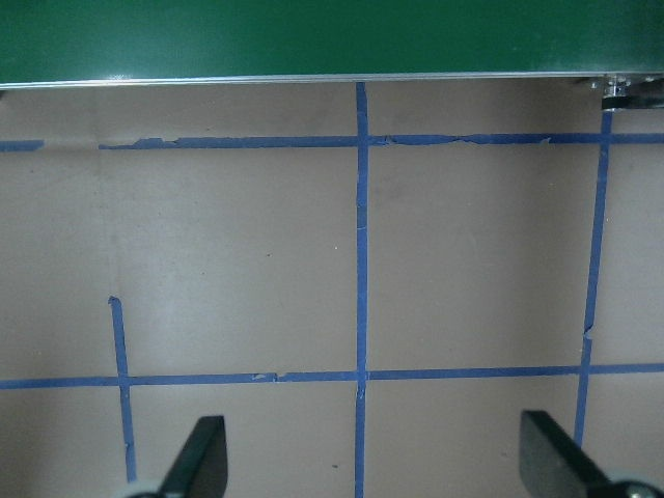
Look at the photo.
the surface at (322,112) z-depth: 46 cm
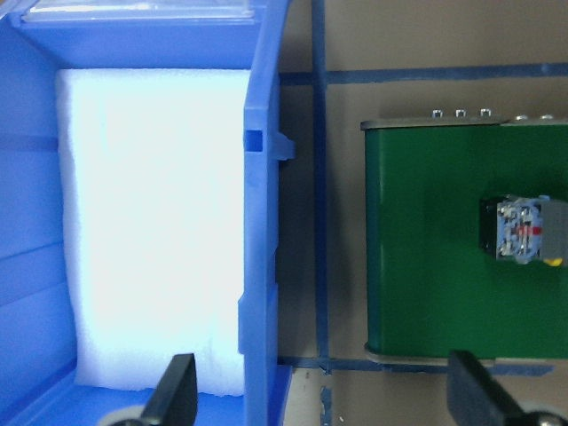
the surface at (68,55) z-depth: 30 cm
